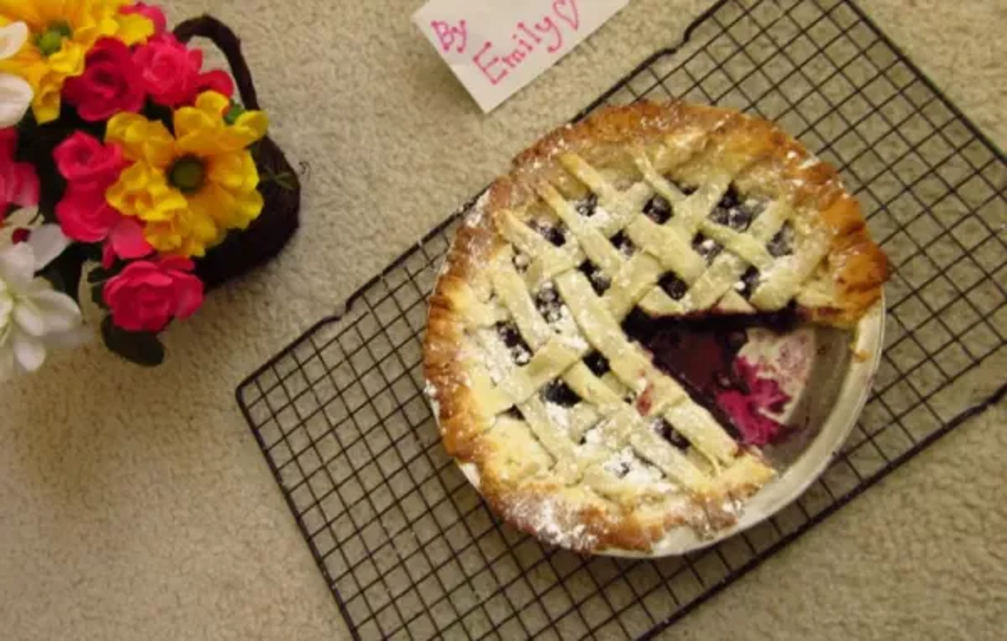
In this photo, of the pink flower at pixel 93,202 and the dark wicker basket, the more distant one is the dark wicker basket.
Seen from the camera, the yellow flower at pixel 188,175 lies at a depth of 769 mm.
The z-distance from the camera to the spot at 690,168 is 809 mm.
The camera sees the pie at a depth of 800 mm.
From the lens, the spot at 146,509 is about 912 mm away.
